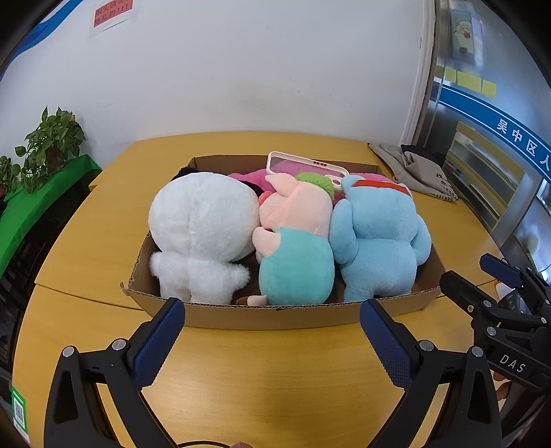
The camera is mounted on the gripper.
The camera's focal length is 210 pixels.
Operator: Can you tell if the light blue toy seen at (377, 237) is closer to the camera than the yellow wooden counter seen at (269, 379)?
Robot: no
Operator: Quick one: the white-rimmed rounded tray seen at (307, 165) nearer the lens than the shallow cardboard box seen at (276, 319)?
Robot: no
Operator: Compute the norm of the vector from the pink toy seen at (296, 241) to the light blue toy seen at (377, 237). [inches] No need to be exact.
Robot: 4in
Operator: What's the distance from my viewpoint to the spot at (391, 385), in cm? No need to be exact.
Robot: 20cm
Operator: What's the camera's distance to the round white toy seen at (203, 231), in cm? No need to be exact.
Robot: 23cm
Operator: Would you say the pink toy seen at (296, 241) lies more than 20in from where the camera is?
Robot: no
